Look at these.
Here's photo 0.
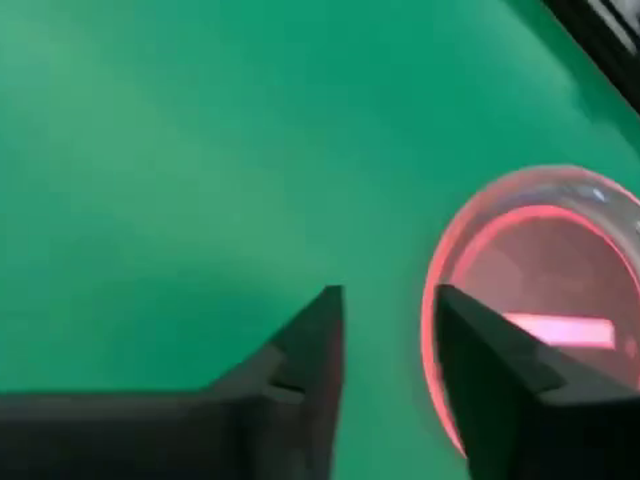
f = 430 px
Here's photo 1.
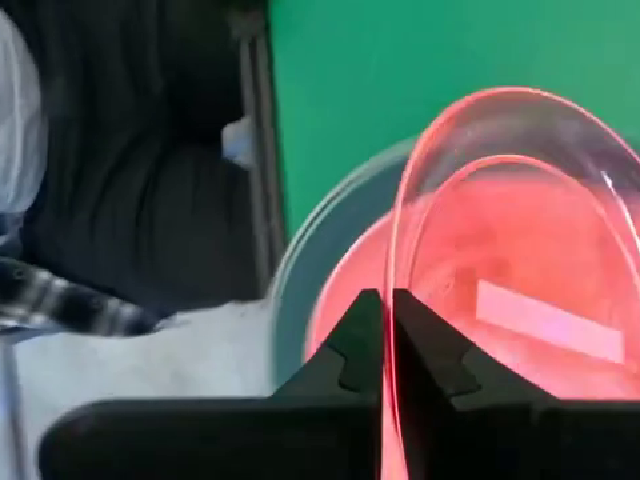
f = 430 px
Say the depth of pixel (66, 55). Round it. 47 cm
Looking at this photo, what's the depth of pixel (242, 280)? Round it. 52 cm
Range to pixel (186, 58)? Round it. 49 cm
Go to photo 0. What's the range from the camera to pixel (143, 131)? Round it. 18 cm
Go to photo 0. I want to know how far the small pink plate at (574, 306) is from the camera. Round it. 20 cm
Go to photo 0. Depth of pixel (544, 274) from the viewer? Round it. 20 cm
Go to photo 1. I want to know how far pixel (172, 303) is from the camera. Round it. 56 cm
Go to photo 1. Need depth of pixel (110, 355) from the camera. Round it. 148 cm
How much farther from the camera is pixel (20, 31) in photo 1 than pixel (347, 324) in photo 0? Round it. 26 cm
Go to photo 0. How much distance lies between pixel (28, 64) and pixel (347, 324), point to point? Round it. 16 cm
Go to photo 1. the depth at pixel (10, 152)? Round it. 45 cm
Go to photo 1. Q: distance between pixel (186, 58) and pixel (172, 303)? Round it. 29 cm
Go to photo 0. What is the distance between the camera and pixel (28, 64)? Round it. 17 cm
